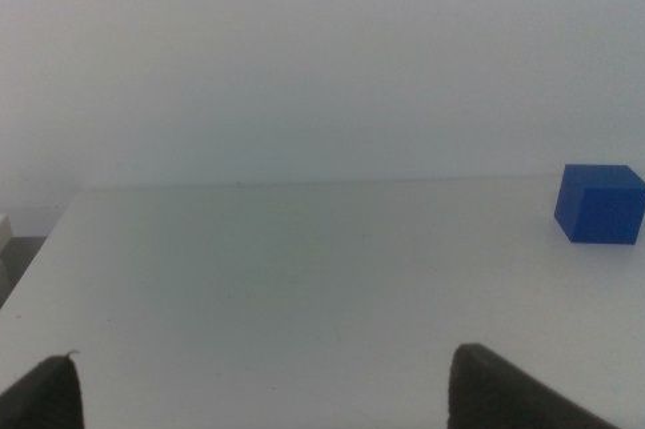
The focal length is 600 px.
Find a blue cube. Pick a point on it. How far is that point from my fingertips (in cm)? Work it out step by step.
Where the fingertips would meet: at (270, 388), depth ~ 11.9 cm
Blue cube: at (605, 193), depth ~ 47.3 cm
Forward = object depth - fingertip depth = 47.3 - 11.9 = 35.4 cm
Right of the fingertips ~ 27.2 cm
Down from the fingertips ~ -6.7 cm
Distance = sqrt(forward**2 + right**2 + down**2) = sqrt(35.4**2 + 27.2**2 + (-6.7)**2) = 45.1 cm
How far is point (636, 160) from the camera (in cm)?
61.0
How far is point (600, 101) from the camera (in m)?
0.582
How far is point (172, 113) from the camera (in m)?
0.609
